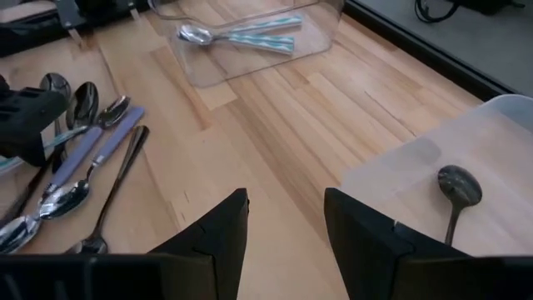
### am I lined up on the light-blue handle located at column 287, row 22 to within 40 millimetres
1) Yes
2) No
2

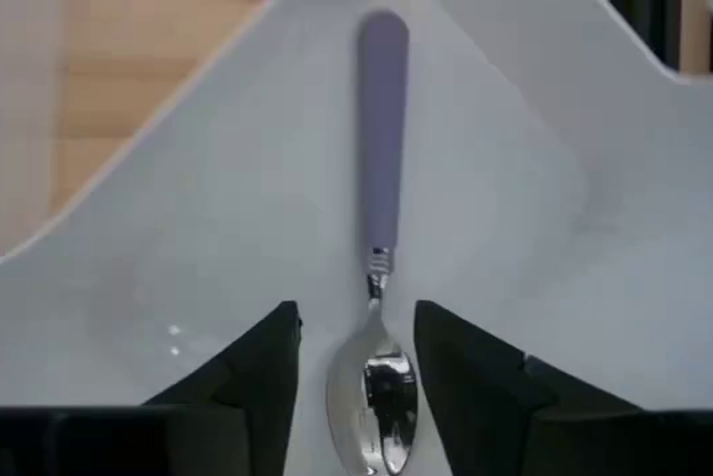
### am I lined up on the spoon to within 30 millimetres
1) No
2) Yes
1

